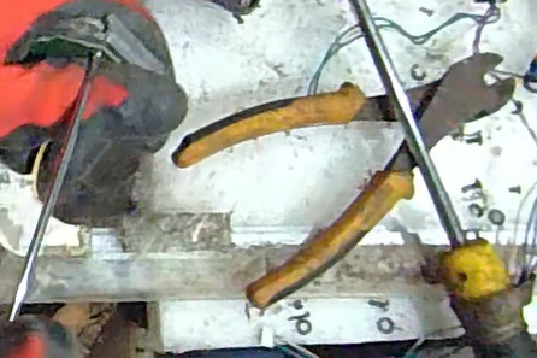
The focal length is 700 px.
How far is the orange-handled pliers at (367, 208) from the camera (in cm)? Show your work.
Edges: (248, 300), (500, 56)
Physical size across the line of sight ≈ 16.9 cm
Size in pixels = √((500 - 248)² + (300 - 56)²) = 351 px
Depth = focal length · physical size / size in pixels = 700 · 16.9 / 351 = 33.7 cm
